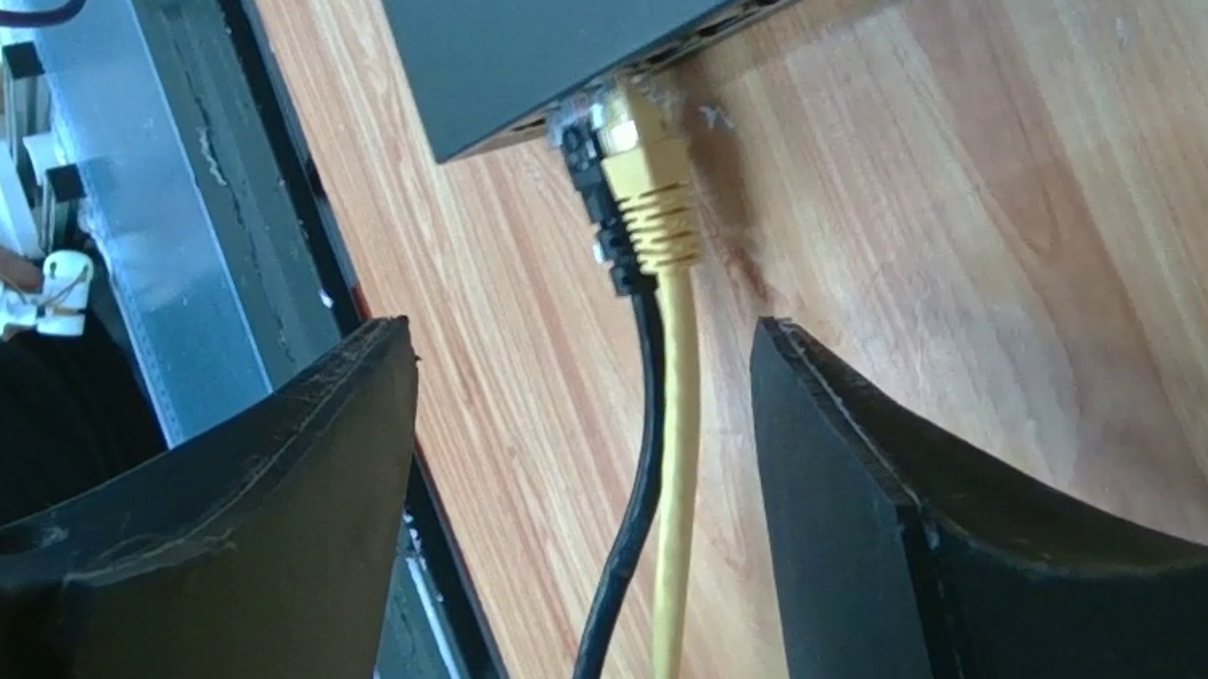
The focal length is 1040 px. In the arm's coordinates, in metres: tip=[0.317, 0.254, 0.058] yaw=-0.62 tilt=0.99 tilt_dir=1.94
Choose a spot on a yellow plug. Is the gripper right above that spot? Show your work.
Yellow plug: pixel (650, 189)
Spot straight below the gripper: (795, 259)
Error right in the image ~ -0.017 m
Error up in the image ~ 0.013 m
Image right, in the arm's axes = (cos(yaw), sin(yaw)) = (cos(-0.62), sin(-0.62)) = (0.814, -0.581)
Image up, in the arm's axes = (-sin(yaw), cos(yaw)) = (0.581, 0.814)
Move = error right * image right + error up * image up = -0.017 * (0.814, -0.581) + 0.013 * (0.581, 0.814) = (-0.006, 0.020) m
Goal = tip + move = (0.317, 0.254) + (-0.006, 0.020) = (0.311, 0.274) m
Length of the move = sqrt((-0.006)**2 + 0.020**2) = 0.021 m
Lined up (within 0.02 m)? 0.021 >= 0.02, so no
